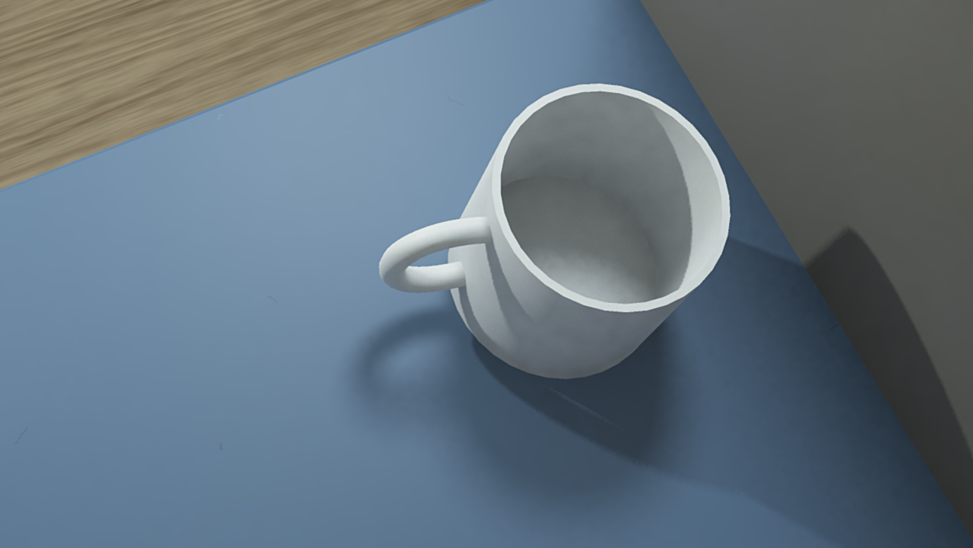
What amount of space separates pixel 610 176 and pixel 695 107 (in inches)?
2.65

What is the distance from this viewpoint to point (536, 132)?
607mm

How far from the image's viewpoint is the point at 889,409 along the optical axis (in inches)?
25.93

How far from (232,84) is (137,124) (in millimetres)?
94

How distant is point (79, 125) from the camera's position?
1.380 metres

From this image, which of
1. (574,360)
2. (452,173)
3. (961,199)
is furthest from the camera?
(452,173)

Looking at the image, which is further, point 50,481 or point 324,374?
point 324,374

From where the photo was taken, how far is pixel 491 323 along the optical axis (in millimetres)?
609

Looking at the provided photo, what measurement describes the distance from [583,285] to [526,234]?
3.1 cm

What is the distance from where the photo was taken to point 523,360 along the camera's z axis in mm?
619

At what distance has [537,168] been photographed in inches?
25.53

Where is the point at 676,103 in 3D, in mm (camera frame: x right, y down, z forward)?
(83, -74, 689)

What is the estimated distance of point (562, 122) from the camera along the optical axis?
23.97 inches

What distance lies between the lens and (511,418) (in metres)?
0.620

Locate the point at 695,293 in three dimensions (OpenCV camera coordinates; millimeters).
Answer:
(87, 8, 658)

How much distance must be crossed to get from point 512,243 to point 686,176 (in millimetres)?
88

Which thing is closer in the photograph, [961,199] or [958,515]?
[961,199]
